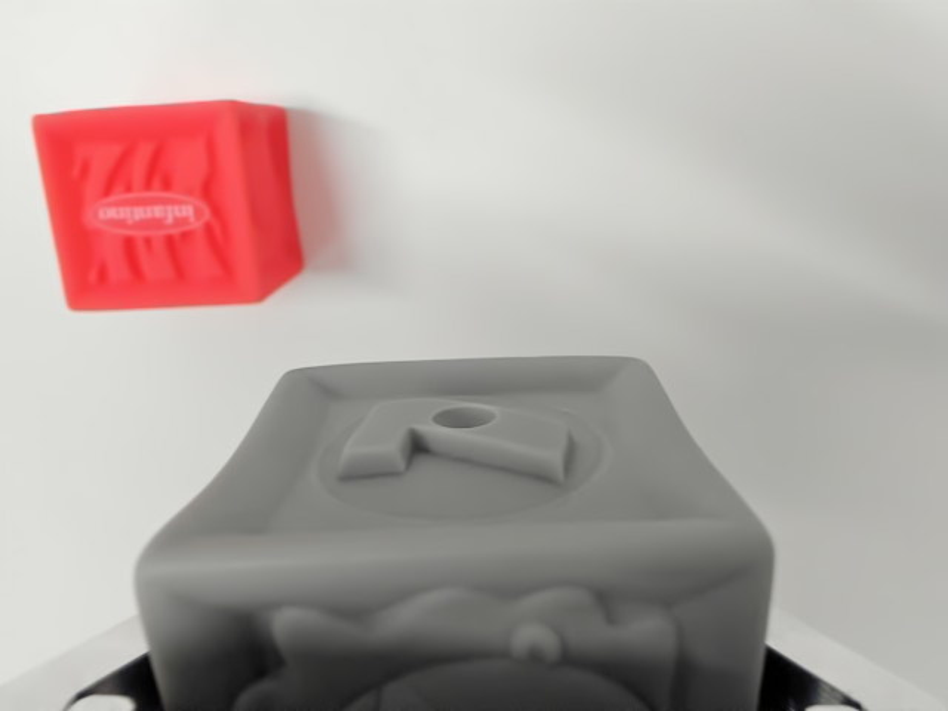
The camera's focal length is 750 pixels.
* **width of the red cube:** 68 mm.
